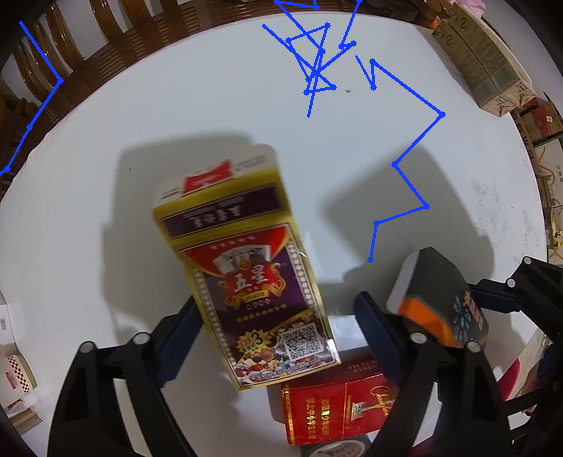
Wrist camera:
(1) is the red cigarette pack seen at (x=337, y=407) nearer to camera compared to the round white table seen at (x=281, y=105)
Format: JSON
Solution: {"estimate": true}
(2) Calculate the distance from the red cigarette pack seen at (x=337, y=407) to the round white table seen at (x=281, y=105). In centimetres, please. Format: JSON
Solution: {"estimate_cm": 18.0}
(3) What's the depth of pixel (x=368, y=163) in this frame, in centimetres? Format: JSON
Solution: {"estimate_cm": 11.4}
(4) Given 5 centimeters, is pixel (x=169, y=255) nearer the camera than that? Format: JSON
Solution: {"estimate": false}
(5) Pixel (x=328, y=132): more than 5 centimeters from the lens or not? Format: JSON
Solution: {"estimate": true}
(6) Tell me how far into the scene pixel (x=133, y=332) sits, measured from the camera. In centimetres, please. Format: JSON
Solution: {"estimate_cm": 10.8}
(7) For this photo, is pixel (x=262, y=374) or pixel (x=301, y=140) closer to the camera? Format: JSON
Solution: {"estimate": "pixel (x=262, y=374)"}
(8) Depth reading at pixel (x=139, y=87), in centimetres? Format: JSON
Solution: {"estimate_cm": 11.6}
